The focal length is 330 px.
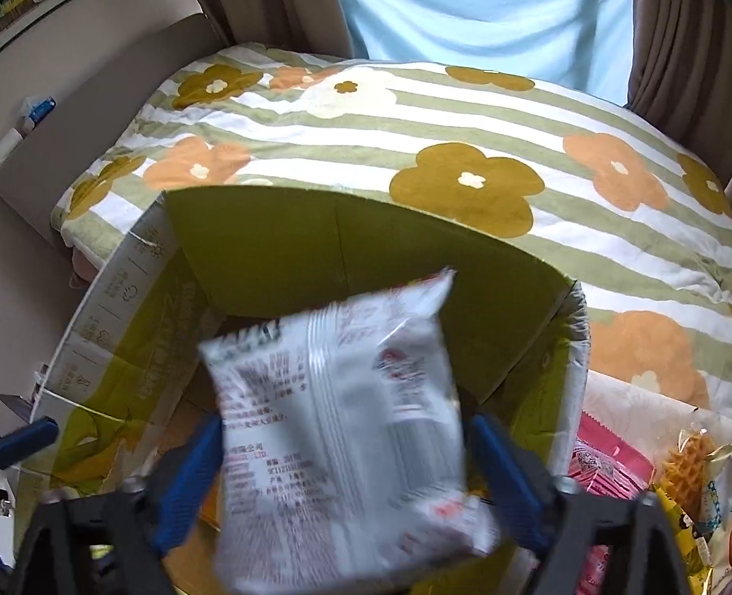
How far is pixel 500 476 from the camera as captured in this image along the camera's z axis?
8.0cm

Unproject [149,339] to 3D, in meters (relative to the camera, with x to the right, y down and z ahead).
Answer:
(-0.160, 0.028, 0.204)

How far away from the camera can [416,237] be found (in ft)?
0.512

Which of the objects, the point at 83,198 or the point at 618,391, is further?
the point at 83,198

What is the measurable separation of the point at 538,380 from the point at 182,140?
3.090 ft

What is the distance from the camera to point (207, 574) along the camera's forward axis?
161 millimetres

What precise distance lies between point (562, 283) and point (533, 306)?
0.86 inches

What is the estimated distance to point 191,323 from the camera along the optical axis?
241 mm

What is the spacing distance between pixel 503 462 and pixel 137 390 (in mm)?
244

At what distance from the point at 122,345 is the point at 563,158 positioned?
80.8cm

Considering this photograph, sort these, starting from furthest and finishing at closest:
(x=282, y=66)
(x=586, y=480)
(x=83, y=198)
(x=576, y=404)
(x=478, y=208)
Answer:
(x=282, y=66) → (x=83, y=198) → (x=478, y=208) → (x=586, y=480) → (x=576, y=404)

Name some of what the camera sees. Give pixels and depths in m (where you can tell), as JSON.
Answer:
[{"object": "floral striped quilt", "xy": [455, 138], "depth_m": 0.649}, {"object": "silver-white snack bag", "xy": [347, 423]}]

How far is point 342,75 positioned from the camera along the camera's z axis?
84.0 centimetres

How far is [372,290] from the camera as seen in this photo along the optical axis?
198 millimetres

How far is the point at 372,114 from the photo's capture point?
0.734m

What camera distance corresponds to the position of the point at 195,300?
9.45 inches

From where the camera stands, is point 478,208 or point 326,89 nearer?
point 478,208

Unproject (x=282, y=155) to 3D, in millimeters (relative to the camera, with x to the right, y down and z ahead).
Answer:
(-190, -337, 702)
